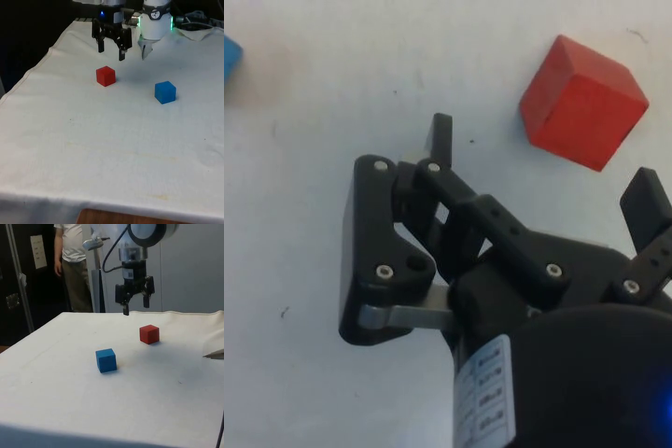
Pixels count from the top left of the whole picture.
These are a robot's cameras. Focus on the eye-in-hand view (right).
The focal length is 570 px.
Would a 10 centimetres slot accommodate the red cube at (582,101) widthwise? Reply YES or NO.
YES
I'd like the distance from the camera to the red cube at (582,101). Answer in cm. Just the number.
30.3
